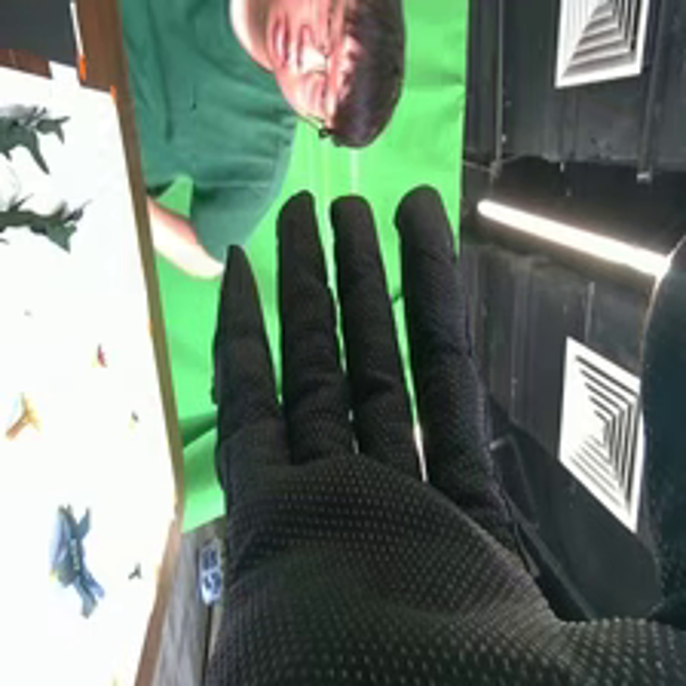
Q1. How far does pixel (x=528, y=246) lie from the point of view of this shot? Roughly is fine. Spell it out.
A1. One hundred eighty-five centimetres

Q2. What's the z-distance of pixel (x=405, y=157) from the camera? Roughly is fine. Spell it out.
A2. One hundred twenty-seven centimetres

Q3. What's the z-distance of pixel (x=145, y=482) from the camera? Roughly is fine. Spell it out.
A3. Thirty-seven centimetres

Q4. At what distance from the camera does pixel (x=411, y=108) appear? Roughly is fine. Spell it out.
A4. One hundred twenty-six centimetres

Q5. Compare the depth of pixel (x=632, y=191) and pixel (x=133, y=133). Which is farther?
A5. Pixel (x=632, y=191)

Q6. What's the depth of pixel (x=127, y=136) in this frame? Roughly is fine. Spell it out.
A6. Thirty-nine centimetres

